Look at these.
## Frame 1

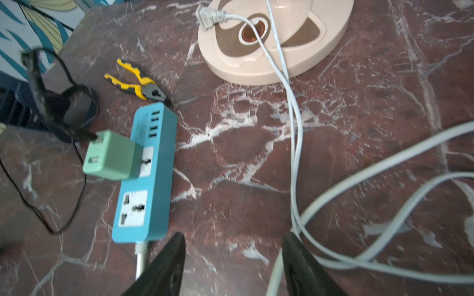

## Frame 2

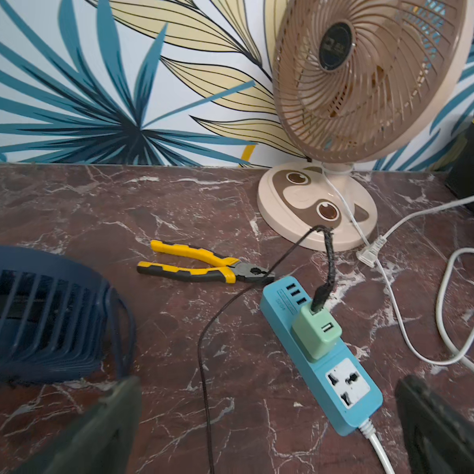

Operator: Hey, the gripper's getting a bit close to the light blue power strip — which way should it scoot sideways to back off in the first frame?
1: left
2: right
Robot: 2: right
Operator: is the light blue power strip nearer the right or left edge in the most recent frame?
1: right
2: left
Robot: 1: right
